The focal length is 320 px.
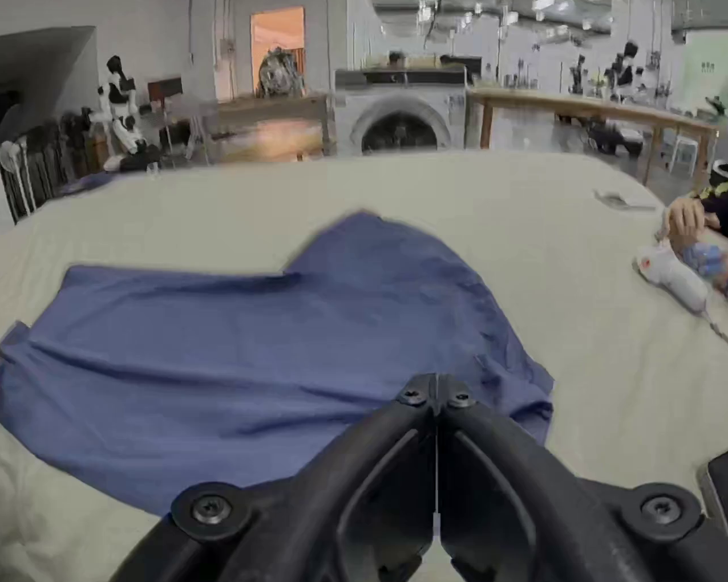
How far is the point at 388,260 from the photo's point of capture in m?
0.375

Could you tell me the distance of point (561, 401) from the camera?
22.2 centimetres

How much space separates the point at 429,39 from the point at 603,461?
815.1 cm

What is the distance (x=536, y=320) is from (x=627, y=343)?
100mm

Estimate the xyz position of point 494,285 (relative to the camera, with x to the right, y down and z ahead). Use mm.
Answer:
(149, -3, 353)

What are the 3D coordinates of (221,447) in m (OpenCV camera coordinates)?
(-0.115, 0.124, 0.228)

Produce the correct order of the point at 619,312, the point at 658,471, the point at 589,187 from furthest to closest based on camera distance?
the point at 589,187 > the point at 619,312 > the point at 658,471

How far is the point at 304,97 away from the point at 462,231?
1222 millimetres

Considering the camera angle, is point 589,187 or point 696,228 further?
point 589,187

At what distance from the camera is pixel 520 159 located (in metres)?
0.785

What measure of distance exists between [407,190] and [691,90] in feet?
17.050

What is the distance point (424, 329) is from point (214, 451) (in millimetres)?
213

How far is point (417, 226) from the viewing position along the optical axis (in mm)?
492

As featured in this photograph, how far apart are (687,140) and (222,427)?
14.393ft

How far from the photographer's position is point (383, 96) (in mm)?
1194

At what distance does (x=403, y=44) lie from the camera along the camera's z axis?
19.518 feet

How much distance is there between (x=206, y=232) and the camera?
1.768 ft

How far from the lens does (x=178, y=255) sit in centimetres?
48.1

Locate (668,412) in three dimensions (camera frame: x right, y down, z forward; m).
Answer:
(0.239, 0.118, 0.176)

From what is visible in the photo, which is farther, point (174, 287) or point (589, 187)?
point (589, 187)

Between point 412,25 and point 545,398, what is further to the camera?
point 412,25

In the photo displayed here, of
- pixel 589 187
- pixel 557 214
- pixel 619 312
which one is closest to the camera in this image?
pixel 619 312

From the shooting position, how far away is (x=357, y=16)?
499.9 centimetres
